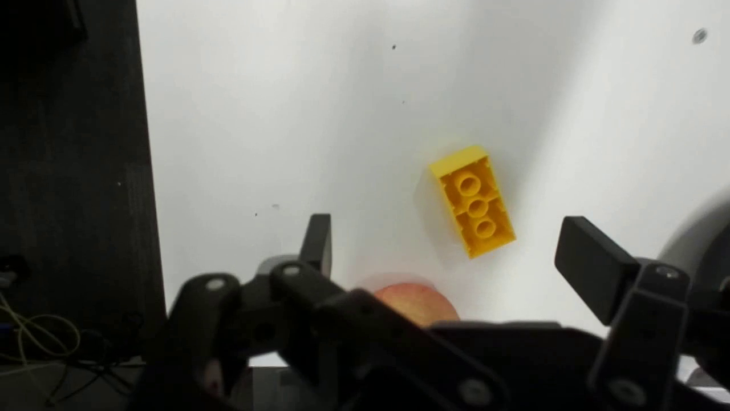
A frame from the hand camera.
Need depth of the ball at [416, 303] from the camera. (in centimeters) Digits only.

28.1

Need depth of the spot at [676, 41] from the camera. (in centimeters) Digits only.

25.4

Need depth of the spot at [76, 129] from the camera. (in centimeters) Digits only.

102.1

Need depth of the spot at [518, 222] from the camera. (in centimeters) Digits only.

29.1

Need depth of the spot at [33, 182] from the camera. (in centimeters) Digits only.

106.7

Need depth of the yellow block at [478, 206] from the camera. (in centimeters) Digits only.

26.9

